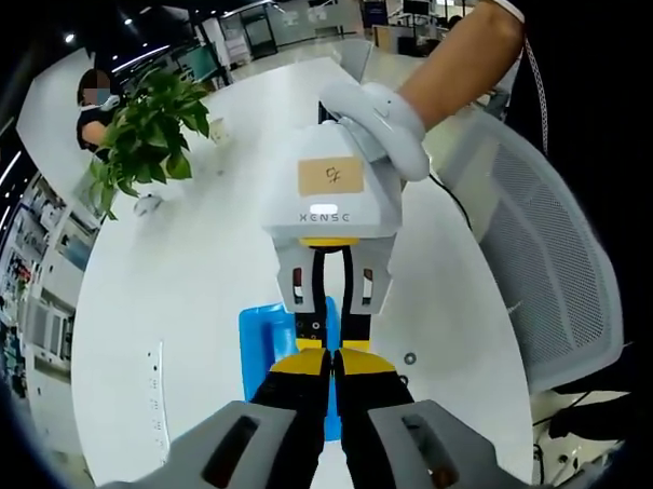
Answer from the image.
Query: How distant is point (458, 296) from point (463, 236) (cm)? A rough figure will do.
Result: 10 cm.
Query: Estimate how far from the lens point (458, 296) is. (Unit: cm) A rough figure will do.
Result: 27 cm.
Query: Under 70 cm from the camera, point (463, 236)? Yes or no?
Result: Yes.
